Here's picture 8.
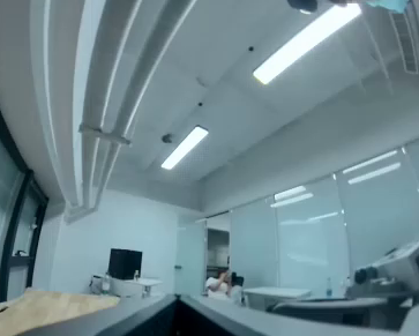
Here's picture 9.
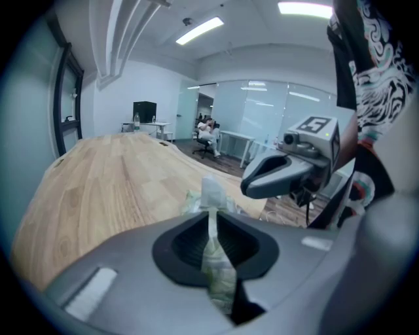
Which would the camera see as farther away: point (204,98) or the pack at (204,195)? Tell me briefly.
Point (204,98), I'd say.
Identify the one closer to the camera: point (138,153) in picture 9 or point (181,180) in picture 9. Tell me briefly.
Point (181,180) in picture 9, I think.
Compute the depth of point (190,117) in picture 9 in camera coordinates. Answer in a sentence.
The depth is 391cm.
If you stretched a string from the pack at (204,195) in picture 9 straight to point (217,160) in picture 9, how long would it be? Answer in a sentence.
My estimate is 256cm.
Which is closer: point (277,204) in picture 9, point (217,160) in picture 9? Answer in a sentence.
Pretty sure it's point (277,204) in picture 9.
